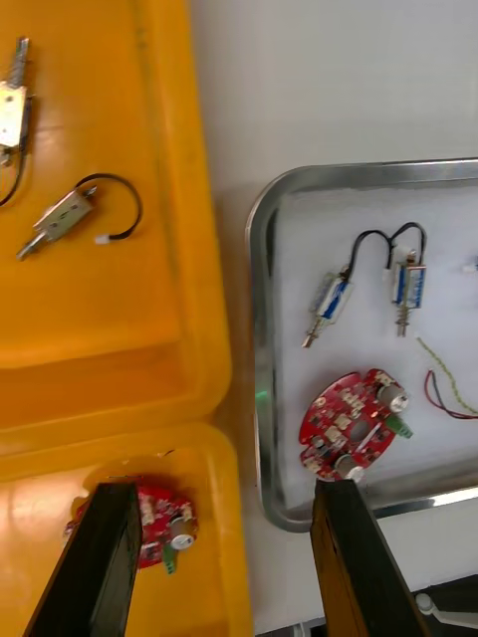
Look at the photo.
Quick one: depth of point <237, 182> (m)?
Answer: 0.240 m
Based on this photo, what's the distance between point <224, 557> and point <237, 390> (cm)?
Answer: 10.4 cm
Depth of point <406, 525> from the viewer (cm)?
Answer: 35.2 cm
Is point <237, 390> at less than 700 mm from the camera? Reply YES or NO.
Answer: YES
